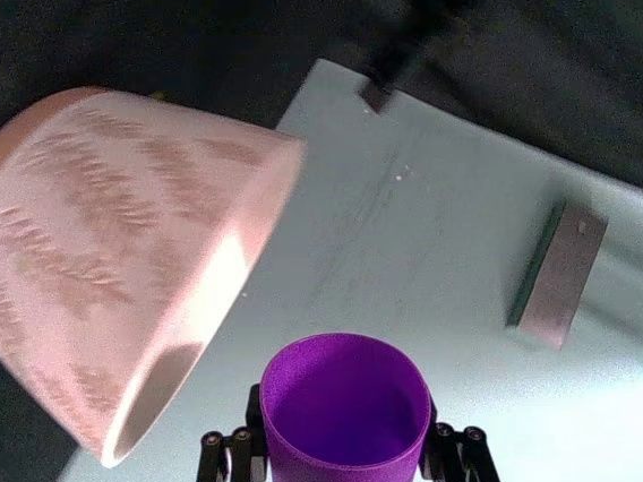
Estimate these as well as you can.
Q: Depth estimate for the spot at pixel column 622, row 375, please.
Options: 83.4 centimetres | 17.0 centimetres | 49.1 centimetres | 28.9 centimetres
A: 83.4 centimetres
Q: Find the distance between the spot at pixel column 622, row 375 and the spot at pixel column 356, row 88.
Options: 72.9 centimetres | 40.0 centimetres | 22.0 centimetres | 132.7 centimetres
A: 72.9 centimetres
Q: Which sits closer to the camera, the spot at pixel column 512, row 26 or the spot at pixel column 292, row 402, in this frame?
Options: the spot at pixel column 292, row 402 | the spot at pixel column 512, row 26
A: the spot at pixel column 292, row 402
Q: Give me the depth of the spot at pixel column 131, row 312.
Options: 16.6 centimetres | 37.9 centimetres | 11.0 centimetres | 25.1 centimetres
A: 11.0 centimetres
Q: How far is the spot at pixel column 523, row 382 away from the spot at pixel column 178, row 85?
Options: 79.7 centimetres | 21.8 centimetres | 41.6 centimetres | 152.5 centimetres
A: 79.7 centimetres
